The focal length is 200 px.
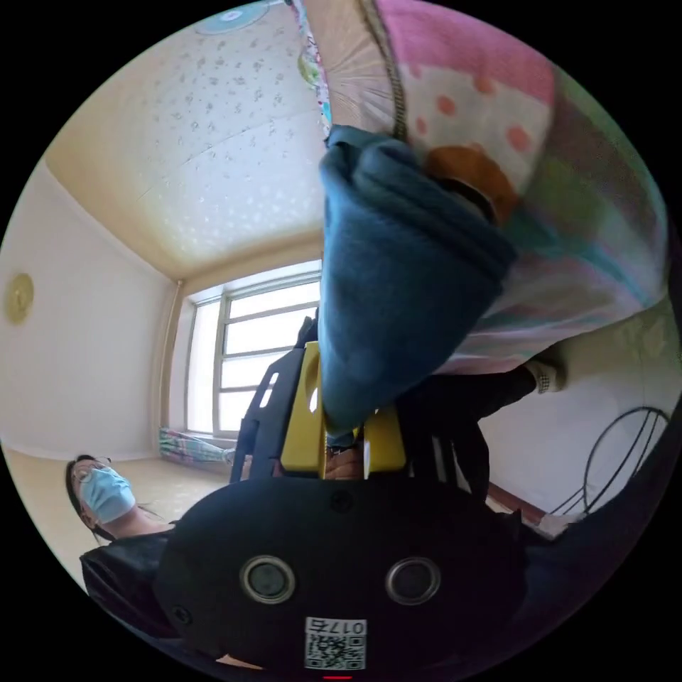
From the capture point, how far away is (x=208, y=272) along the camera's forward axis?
91.60 inches

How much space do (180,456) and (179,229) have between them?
248.8 cm

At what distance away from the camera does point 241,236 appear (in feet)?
6.262

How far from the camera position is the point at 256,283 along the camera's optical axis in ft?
7.744

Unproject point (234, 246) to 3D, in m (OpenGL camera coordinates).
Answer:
(-1.261, 1.232, -2.032)

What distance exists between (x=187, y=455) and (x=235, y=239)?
7.956 feet

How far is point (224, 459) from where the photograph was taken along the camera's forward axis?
1.530 meters

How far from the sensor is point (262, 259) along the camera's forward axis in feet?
7.200

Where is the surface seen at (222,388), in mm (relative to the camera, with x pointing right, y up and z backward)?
(-1384, -469, -2108)

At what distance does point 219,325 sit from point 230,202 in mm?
1504

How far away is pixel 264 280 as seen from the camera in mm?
2313

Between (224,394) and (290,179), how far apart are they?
2.339 metres

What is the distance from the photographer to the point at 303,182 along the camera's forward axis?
4.522 ft

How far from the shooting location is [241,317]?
2.307 metres

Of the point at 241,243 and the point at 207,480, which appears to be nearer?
the point at 207,480

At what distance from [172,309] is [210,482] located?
7.672 feet

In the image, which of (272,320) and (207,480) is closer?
(207,480)

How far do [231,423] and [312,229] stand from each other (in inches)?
91.92

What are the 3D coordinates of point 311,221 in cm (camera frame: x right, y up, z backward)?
(-28.5, 133.6, -184.3)

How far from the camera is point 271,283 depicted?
2.348 m
